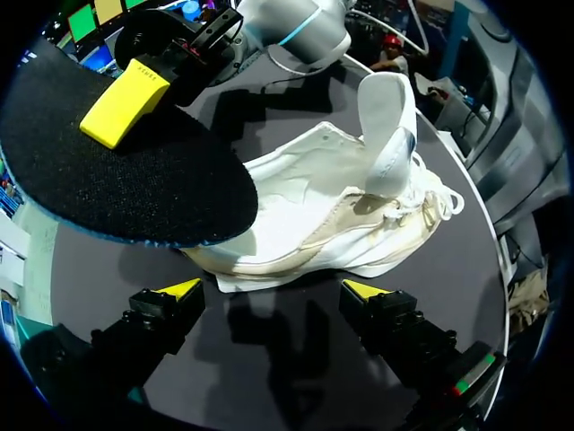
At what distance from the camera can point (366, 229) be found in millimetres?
114

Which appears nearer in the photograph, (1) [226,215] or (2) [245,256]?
(1) [226,215]

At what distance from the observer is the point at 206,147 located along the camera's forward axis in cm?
8.8

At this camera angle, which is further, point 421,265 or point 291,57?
point 291,57

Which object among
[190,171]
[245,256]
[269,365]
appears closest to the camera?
[190,171]

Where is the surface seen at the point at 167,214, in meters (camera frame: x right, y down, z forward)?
(-0.041, 0.000, 0.060)

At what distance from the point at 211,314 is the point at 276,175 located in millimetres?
153

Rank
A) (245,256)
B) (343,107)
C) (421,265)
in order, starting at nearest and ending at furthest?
(245,256) < (421,265) < (343,107)

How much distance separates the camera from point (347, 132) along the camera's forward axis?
28.3 cm

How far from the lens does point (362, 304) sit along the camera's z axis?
7.8 cm

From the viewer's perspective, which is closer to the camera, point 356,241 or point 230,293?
point 356,241

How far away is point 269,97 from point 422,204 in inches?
13.62

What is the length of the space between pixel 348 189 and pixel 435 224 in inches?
5.58

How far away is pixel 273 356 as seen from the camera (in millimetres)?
149

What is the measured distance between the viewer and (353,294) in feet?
0.29

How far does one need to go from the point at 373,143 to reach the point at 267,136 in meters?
0.20

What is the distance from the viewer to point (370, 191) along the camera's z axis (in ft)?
0.30

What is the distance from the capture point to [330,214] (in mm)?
99

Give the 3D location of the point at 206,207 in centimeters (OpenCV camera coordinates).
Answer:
(-3.1, -0.3, 7.5)

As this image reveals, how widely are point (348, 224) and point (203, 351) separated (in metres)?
0.19

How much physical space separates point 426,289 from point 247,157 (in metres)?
0.30

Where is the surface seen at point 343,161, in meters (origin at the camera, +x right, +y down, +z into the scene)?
(0.047, -0.041, 0.135)

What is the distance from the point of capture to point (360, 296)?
0.08m
